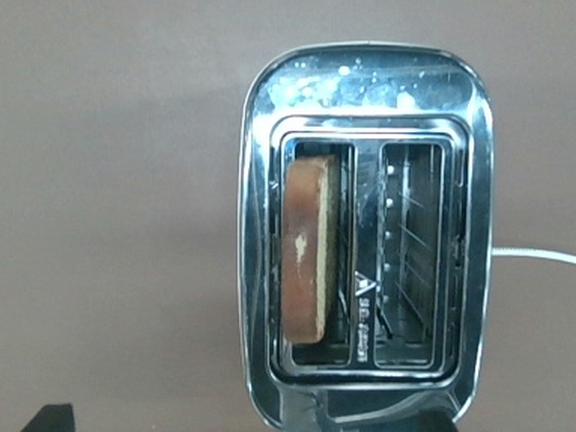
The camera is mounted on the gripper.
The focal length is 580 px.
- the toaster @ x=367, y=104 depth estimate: 33.8 centimeters.
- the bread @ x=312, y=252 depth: 30.3 centimeters.
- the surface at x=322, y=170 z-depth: 32.2 centimeters.
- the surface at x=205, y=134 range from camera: 52.4 centimeters.
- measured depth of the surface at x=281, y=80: 33.9 centimeters.
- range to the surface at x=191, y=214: 53.5 centimeters.
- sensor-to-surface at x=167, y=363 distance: 55.5 centimeters.
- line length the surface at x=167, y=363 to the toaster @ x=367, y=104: 33.9 centimeters.
